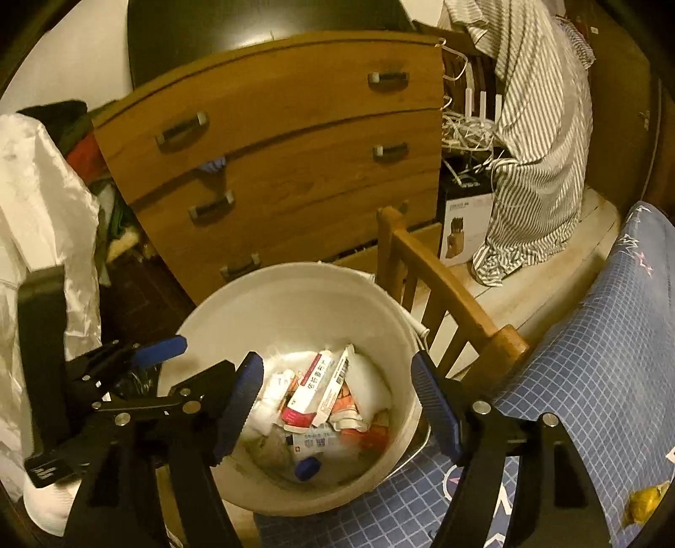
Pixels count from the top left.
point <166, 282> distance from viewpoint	57.6 cm.
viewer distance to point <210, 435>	6.1 cm.
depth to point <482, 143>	64.6 cm.
